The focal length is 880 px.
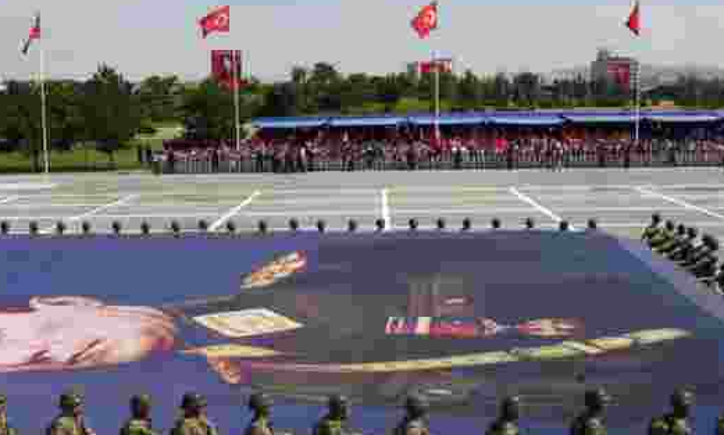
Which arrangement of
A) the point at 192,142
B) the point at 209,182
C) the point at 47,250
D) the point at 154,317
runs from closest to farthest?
the point at 154,317 → the point at 47,250 → the point at 209,182 → the point at 192,142

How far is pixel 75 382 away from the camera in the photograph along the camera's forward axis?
11.8 m

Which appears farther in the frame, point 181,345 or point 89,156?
point 89,156

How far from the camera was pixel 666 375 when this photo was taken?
11771 millimetres

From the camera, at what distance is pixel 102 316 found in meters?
15.2

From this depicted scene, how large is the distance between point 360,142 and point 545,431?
47.2m

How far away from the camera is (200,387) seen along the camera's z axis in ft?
37.7

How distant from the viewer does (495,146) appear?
163ft

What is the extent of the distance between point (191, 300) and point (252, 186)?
2581cm

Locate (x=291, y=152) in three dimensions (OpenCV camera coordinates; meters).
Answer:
(-3.85, -3.56, 47.95)

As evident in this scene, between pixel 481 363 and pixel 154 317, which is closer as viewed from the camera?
pixel 481 363

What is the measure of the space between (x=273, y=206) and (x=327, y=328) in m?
20.7

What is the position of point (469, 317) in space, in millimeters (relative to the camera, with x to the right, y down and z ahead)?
(1812, 1691, 14942)

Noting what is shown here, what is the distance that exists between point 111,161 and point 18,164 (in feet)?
44.7

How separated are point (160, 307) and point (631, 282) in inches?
353

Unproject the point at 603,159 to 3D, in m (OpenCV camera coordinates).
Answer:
(13.10, -3.17, 47.75)

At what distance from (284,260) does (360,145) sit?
32315mm

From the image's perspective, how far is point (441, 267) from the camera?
62.2 ft

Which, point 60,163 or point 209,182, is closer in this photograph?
point 209,182

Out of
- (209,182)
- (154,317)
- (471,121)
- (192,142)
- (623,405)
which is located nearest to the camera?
(623,405)

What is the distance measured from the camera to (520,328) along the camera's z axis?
14161mm

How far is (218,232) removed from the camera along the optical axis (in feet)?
77.5

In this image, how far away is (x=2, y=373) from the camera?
40.5 ft
